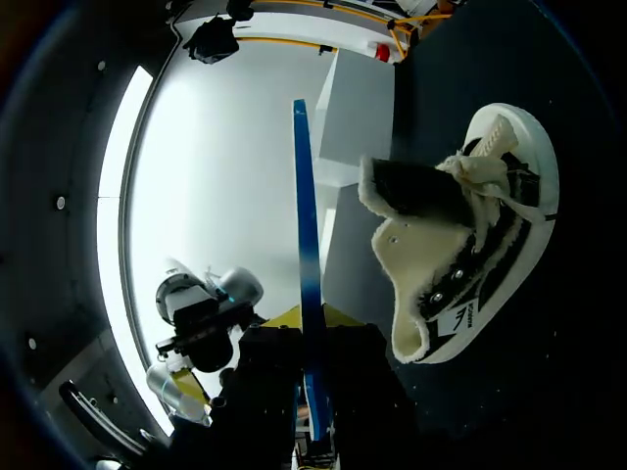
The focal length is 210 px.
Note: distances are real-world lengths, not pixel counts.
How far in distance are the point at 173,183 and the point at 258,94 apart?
39.40 inches

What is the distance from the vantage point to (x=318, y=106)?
2.181 ft

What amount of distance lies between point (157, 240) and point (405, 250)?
1907 mm

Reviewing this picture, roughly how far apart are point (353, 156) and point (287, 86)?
1490 millimetres

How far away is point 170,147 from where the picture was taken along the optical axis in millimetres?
1341

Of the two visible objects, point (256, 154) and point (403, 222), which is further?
point (256, 154)

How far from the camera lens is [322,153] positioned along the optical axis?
0.359 meters

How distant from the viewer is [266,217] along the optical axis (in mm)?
1484

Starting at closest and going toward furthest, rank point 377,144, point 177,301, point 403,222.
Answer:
point 403,222 < point 177,301 < point 377,144

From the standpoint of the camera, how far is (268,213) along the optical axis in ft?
4.863

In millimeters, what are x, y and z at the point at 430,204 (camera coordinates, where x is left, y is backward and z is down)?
(-58, -91, -14)

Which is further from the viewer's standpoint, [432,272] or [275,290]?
[275,290]

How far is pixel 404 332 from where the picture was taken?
0.612 ft

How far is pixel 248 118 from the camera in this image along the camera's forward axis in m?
1.382

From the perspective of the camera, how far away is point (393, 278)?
17.7 cm

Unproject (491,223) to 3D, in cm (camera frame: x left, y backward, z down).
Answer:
(-10.1, -8.7, -0.5)

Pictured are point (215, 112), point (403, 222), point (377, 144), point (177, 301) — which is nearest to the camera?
point (403, 222)

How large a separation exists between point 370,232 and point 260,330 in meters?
0.380

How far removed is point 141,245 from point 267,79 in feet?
6.032

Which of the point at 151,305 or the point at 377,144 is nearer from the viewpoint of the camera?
the point at 377,144

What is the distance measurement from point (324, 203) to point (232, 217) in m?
0.699

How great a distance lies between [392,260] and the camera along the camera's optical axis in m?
0.170

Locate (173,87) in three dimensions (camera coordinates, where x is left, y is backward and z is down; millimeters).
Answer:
(1359, -1263, -1401)
